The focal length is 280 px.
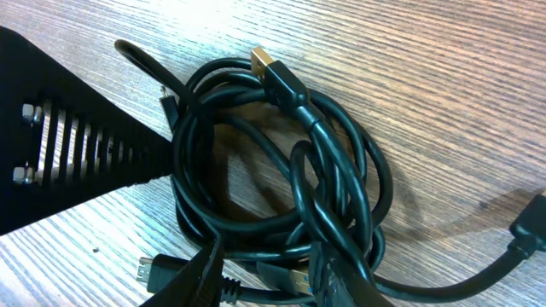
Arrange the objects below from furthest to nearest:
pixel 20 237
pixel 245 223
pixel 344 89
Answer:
pixel 20 237 > pixel 344 89 > pixel 245 223

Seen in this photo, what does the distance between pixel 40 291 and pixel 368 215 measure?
260 mm

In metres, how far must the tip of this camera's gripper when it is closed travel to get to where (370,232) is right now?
0.041

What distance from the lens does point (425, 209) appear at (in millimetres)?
137

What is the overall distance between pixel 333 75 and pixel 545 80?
95 mm

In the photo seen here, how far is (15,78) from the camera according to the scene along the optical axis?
0.086m

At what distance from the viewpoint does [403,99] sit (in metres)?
0.142

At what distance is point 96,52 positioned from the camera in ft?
0.682

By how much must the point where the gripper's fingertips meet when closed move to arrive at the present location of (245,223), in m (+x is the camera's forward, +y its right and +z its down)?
(0.036, -0.012, -0.001)

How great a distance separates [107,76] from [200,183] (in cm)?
12.1

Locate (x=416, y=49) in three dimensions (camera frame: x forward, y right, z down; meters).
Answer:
(0.141, 0.075, -0.053)

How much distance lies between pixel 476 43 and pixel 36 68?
18.5cm

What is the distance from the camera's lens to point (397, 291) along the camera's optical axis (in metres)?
0.118

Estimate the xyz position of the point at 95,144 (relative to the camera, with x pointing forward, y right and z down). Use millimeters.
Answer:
(110, -70, -3)

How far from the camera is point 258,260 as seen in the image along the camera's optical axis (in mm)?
128

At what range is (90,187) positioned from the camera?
109mm

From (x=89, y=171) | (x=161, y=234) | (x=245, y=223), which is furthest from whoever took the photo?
(x=161, y=234)

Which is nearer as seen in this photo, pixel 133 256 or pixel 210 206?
pixel 210 206

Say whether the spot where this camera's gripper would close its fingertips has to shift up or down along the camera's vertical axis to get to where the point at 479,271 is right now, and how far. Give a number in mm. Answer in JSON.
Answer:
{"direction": "down", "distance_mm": 21}

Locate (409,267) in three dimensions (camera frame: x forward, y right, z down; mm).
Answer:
(138, 70, 58)

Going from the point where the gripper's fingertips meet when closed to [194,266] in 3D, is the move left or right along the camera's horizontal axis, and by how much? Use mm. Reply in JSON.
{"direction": "left", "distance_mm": 20}

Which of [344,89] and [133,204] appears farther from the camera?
[133,204]

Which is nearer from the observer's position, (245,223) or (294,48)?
(245,223)

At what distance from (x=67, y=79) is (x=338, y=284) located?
0.372ft

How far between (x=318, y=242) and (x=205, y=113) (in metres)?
0.088

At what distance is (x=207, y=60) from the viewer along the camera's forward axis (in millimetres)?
178

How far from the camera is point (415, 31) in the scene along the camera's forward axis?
0.465ft
